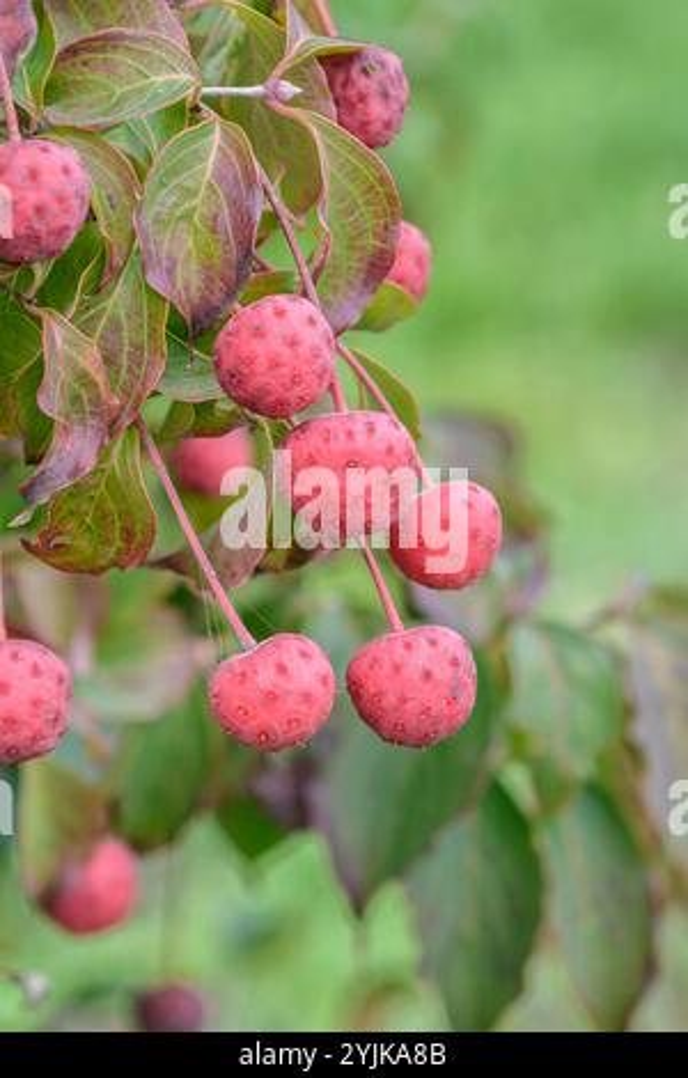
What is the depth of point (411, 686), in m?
0.935
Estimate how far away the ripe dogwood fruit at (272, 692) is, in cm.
92.3
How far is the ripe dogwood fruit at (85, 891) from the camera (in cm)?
130.5
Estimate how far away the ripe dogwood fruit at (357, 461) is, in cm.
91.3
